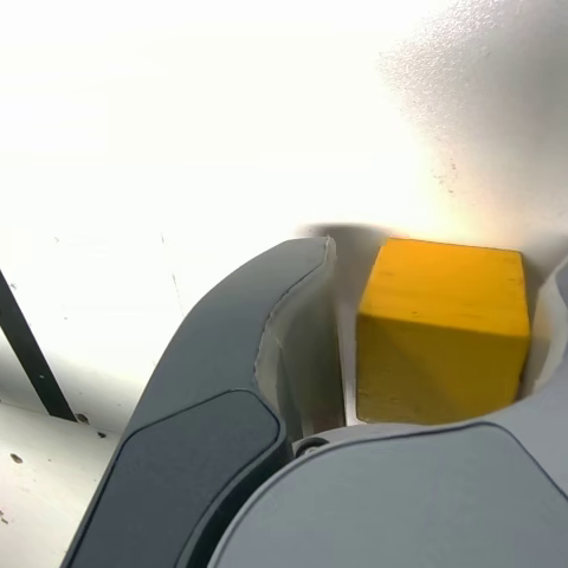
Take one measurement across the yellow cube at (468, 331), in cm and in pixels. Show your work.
Real size ≈ 4.0 cm
Edge pixels: (356, 331), (529, 331)
Size in the image = 529 - 356 = 173 px
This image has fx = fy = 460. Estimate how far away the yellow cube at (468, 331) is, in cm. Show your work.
Depth = focal length * real size / size in the image = 460 * 4.0 / 173 = 10.6 cm
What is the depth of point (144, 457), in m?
0.067
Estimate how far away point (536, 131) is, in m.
0.116
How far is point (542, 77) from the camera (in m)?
0.109
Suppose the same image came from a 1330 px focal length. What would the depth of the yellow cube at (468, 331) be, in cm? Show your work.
Depth = focal length * real size / size in the image = 1330 * 4.0 / 173 = 30.8 cm
